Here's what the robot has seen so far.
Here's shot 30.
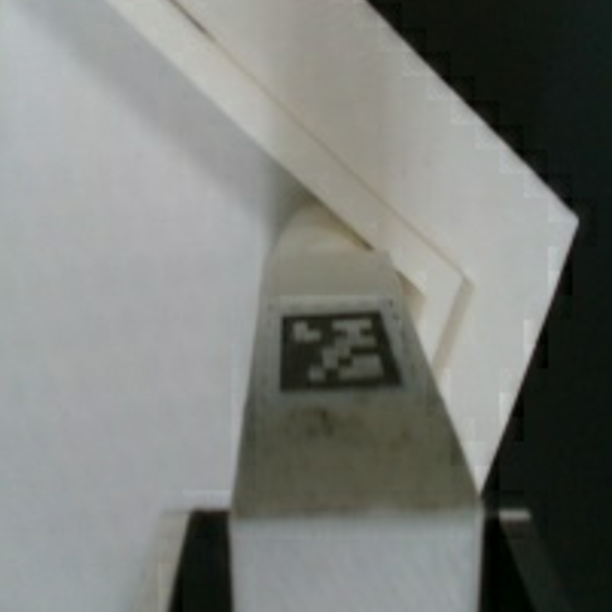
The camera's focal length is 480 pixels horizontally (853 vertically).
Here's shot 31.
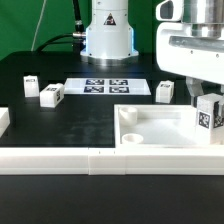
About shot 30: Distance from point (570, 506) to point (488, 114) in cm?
~8.7 centimetres
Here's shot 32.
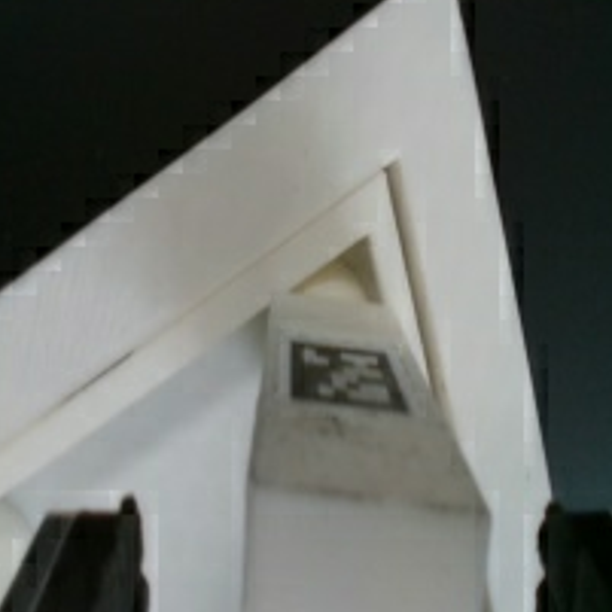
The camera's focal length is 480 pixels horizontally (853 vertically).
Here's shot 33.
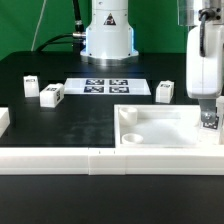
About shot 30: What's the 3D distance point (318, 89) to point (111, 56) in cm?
Just about 6.1 centimetres.
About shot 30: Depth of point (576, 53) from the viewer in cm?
Looks like 14.2 centimetres.
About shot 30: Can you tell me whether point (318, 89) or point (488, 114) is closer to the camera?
Point (318, 89) is in front.
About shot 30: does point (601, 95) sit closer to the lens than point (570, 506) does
yes
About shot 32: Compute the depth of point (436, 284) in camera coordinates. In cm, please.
About 12.3 centimetres.
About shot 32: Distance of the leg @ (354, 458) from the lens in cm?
It's 6.7 centimetres away.
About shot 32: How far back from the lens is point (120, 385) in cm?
Roughly 12.6 centimetres from the viewpoint.
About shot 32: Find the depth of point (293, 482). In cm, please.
I'd estimate 6.1 centimetres.
